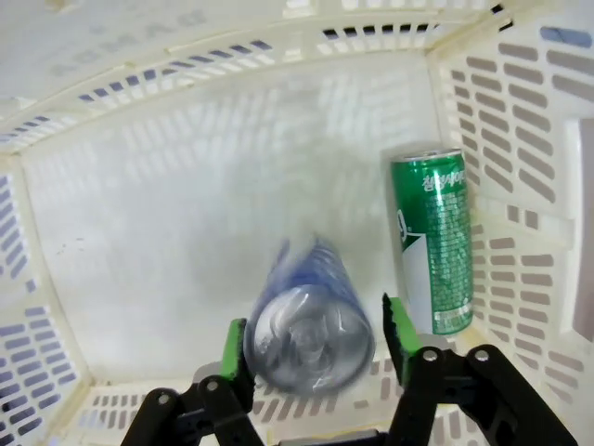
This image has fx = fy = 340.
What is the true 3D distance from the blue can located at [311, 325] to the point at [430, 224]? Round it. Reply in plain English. Roughly 0.12 meters in a straight line.
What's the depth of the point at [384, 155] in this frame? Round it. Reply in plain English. Looks like 0.24 meters.
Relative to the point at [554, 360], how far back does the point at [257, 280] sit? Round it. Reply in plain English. Close to 0.12 meters.
